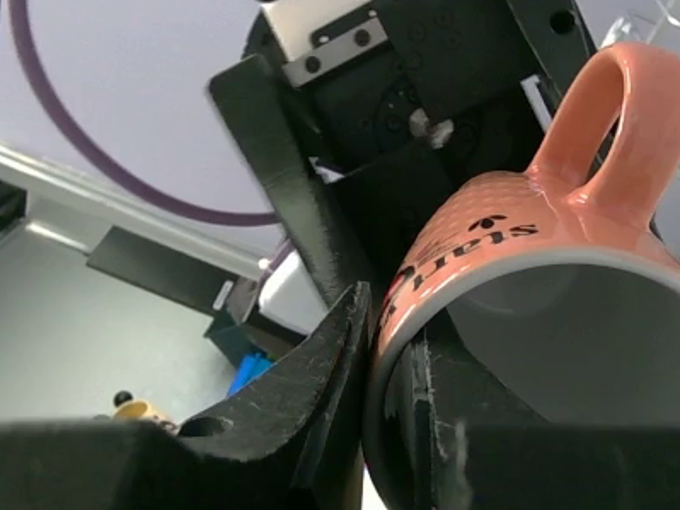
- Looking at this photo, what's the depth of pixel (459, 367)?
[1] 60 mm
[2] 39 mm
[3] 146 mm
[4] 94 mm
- [4]
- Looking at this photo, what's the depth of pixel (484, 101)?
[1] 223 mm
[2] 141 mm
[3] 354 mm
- [1]
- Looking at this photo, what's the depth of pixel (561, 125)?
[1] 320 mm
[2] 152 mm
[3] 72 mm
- [2]
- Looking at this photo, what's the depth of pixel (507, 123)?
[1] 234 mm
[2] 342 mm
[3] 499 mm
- [1]
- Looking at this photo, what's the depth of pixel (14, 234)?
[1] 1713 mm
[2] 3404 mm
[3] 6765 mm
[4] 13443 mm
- [2]
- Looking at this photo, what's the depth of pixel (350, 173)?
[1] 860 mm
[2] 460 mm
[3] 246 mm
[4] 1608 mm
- [3]
